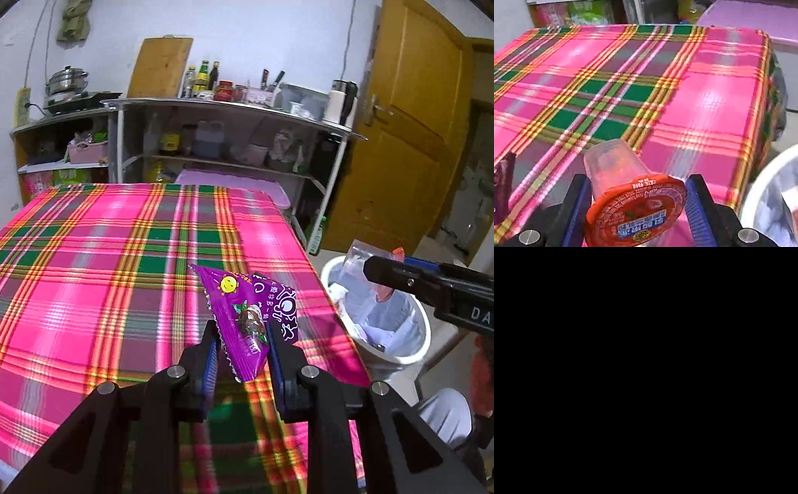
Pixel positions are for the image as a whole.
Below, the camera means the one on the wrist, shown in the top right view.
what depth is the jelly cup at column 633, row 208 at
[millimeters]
Around 105 mm
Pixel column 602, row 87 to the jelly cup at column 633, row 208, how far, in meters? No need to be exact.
Around 0.32 m
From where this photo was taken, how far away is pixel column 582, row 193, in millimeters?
Around 103 mm
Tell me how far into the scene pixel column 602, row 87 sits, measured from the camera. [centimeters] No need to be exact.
Around 40 cm
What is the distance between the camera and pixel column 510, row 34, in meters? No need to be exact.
Around 1.40 m
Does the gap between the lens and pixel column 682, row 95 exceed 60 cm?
No
